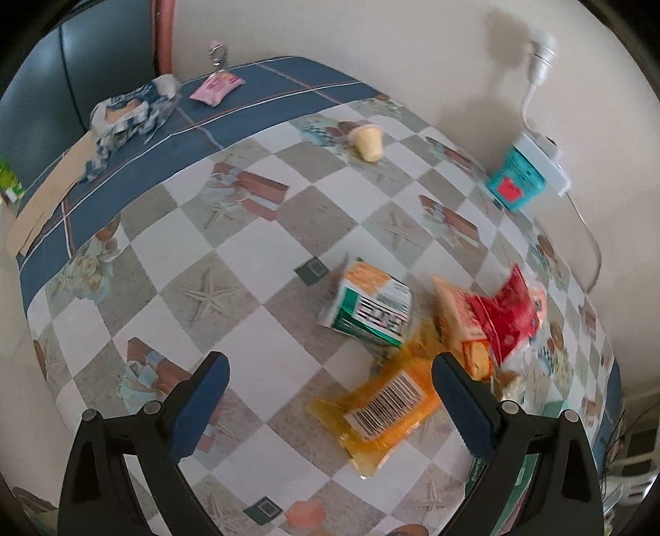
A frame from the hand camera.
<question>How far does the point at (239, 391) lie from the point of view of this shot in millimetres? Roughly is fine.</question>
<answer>~163 millimetres</answer>
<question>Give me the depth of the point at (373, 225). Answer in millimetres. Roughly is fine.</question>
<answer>~250 millimetres</answer>
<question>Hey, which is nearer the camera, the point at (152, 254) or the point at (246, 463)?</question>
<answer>the point at (246, 463)</answer>
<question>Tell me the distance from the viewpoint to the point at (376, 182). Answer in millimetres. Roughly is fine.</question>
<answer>~279 millimetres</answer>
